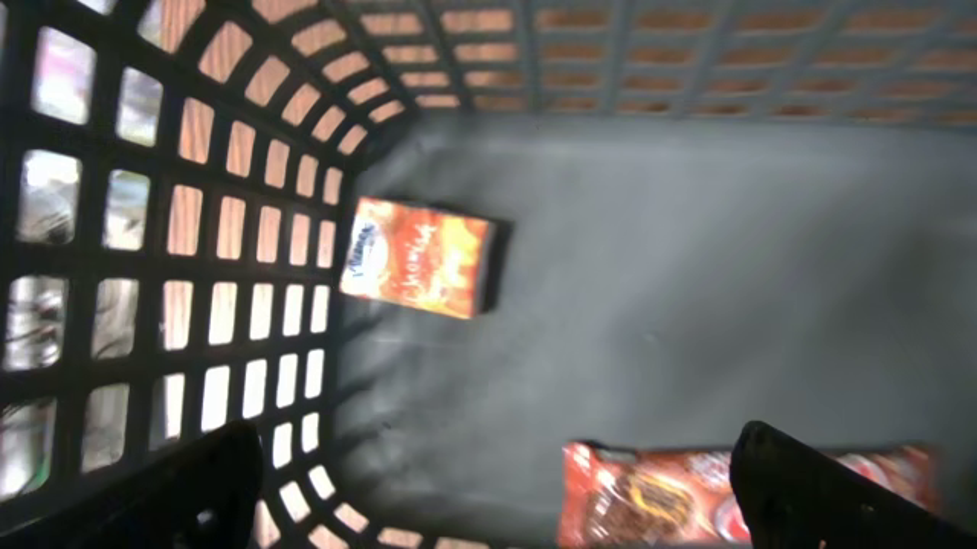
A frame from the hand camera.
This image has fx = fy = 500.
Q1. If the orange-red packet at <419, 246> and the red snack packet at <646, 496> exchange spots in this image, where does the red snack packet at <646, 496> sit relative to the orange-red packet at <419, 246>, left or right? Return JSON.
A1. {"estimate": "left"}

Q2. If the red snack packet at <646, 496> is the target, is a leftward correction in the camera view the wrong move? Return JSON.
A2. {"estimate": "yes"}

